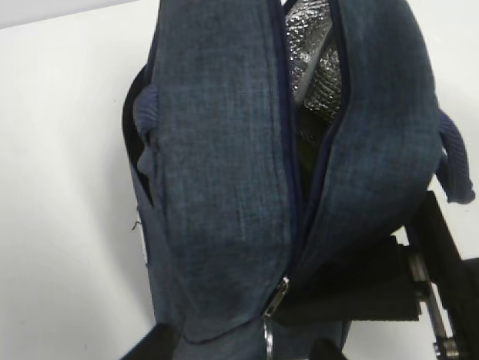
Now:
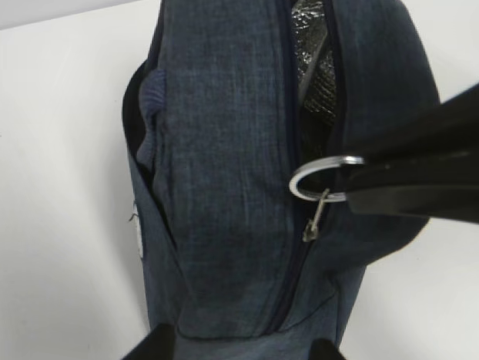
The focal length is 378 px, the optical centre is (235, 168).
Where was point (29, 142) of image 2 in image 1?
[27, 149]
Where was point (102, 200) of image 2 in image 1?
[100, 206]
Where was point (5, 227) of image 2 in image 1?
[2, 234]
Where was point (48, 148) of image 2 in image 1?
[46, 154]
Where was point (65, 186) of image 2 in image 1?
[63, 193]
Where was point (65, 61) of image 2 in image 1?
[63, 66]
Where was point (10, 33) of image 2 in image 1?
[8, 39]
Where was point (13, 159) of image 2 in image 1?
[11, 166]
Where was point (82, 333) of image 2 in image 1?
[80, 342]
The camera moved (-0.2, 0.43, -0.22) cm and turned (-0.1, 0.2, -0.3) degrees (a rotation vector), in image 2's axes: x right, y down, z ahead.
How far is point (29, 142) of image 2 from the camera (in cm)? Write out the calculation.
In image 1: (27, 149)
Lens distortion: small
Without the rotation = (27, 149) rotated by (0.1, -0.2, 0.3) degrees = (25, 147)
Parallax in y = 147 - 142 = 5 px, too small to triangulate
Depth ≈ 33.3 cm
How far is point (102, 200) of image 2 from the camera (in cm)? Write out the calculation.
In image 1: (100, 206)
Lens distortion: small
Without the rotation = (100, 206) rotated by (0.1, -0.2, 0.3) degrees = (98, 205)
Parallax in y = 205 - 200 = 5 px, too small to triangulate
Depth ≈ 31.4 cm
